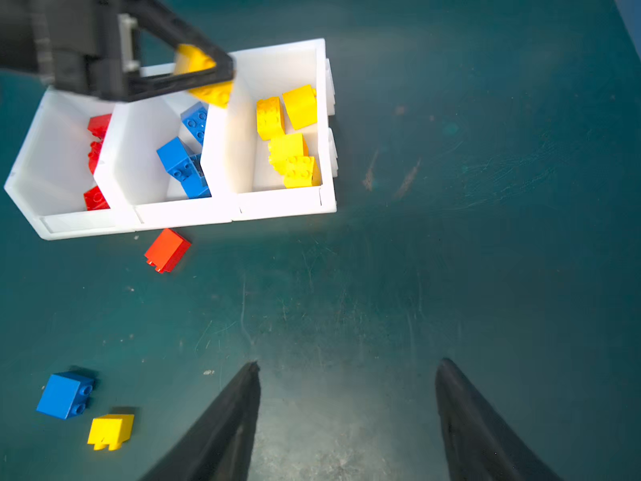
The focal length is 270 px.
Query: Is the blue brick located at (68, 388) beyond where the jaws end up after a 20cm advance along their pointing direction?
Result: no
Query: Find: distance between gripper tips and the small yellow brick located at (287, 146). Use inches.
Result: Around 10.6in to the small yellow brick located at (287, 146).
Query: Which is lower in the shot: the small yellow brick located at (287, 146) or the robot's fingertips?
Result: In the shot, the robot's fingertips appear lower than the small yellow brick located at (287, 146).
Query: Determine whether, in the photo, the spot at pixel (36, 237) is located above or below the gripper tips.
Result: In the photo, the spot at pixel (36, 237) is above the gripper tips.
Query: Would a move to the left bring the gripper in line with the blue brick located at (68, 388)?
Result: yes
